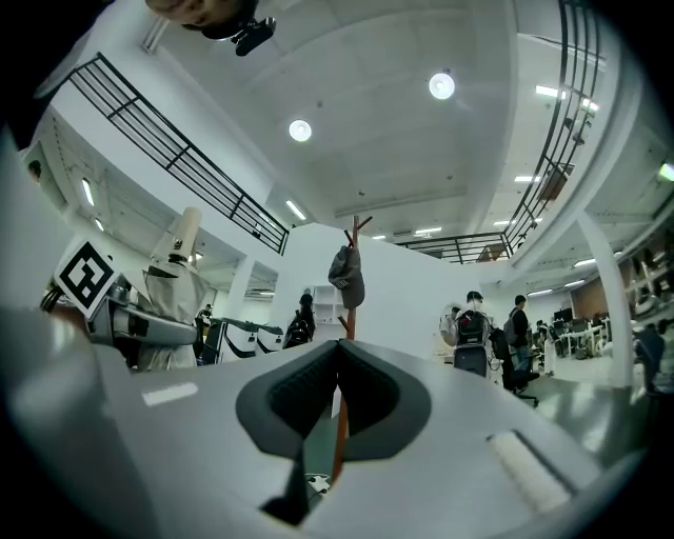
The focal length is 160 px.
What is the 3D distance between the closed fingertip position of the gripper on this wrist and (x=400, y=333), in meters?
2.384

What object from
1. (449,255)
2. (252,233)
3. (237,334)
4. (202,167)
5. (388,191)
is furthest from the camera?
(388,191)

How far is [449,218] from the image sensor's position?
5658 mm

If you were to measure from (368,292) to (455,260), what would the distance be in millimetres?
3085

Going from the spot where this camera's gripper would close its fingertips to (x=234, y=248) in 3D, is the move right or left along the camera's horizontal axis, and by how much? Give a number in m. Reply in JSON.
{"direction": "left", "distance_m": 1.943}

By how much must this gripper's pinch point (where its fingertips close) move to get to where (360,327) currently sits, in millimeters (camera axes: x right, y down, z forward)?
(355, 908, 2224)

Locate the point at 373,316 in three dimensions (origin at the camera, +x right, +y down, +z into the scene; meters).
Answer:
(0.541, 0.783, 2.342)

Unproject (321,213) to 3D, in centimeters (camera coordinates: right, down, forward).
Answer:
(-62.3, -200.0, 591.4)

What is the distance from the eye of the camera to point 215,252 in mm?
3347

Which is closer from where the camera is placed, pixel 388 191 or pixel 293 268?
pixel 293 268

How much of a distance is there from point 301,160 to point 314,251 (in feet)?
9.871

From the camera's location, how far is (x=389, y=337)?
7.012 ft

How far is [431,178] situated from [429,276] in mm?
3953

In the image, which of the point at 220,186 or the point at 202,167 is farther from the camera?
the point at 220,186

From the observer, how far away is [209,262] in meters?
4.077

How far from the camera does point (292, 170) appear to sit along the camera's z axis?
4299 millimetres

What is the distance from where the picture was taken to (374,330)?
2251 mm

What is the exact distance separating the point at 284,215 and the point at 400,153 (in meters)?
4.549

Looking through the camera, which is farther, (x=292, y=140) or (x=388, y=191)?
(x=388, y=191)

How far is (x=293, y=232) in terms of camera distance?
3.928m

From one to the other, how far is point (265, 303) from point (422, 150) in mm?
8058

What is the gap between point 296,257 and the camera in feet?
11.404

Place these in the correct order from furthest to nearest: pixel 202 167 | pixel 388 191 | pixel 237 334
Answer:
pixel 388 191 → pixel 202 167 → pixel 237 334

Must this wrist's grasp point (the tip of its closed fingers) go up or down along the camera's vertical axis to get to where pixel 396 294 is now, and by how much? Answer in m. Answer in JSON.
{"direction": "down", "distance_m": 0.396}

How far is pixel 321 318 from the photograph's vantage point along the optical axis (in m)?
2.509

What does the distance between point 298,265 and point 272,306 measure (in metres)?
1.043

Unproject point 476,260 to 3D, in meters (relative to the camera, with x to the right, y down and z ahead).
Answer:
(3.865, -0.131, 3.622)
